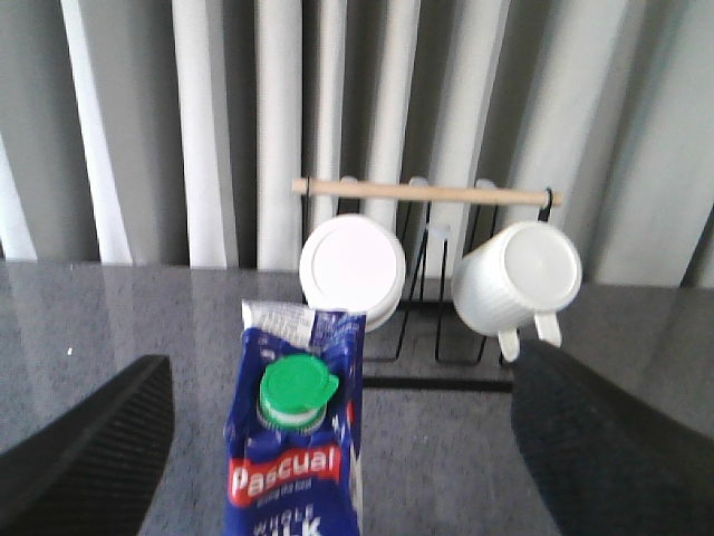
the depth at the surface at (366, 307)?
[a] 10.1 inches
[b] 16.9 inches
b

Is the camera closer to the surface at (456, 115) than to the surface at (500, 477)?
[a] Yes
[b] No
b

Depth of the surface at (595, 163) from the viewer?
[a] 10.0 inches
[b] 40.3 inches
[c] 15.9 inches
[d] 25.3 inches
d

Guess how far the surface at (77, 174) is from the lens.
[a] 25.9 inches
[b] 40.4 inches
a

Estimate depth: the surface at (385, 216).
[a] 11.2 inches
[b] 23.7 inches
b

